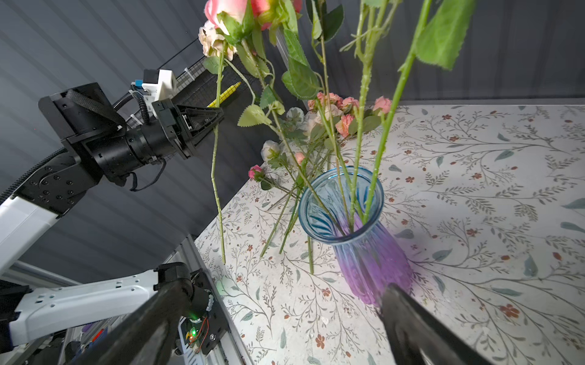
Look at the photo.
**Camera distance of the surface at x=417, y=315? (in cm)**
7.0

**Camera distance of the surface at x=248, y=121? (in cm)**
26.4

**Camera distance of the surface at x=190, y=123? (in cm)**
35.1

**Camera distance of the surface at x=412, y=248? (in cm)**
36.5

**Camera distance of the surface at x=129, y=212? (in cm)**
64.8

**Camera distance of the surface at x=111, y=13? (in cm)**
51.5

